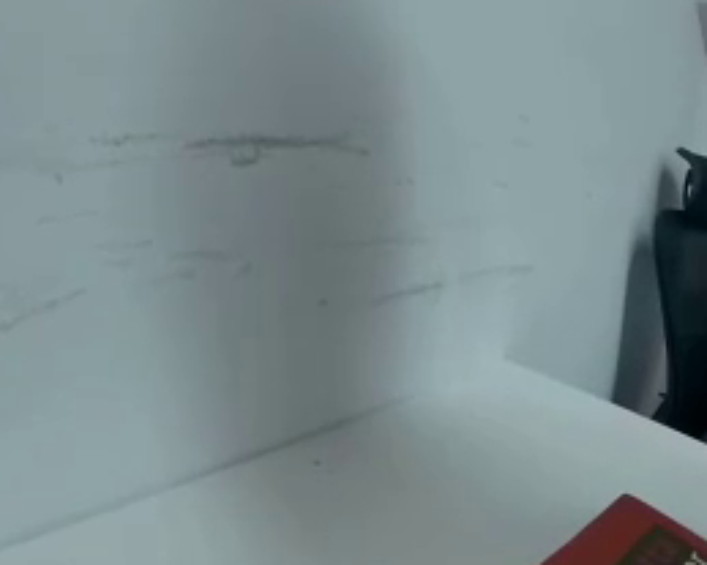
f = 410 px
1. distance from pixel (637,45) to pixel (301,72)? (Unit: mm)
~749 mm
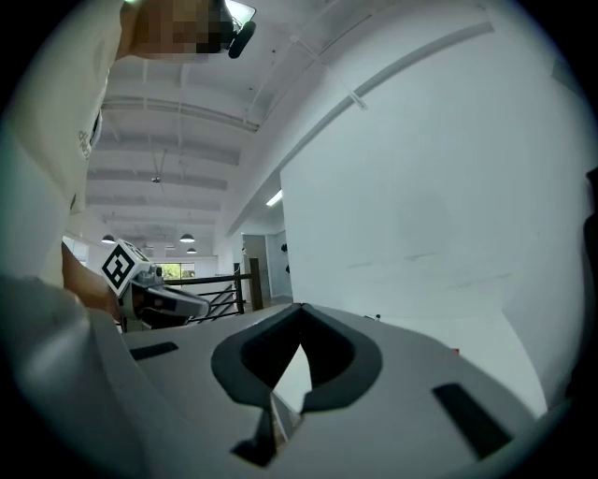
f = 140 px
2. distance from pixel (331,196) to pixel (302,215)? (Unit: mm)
~309 mm
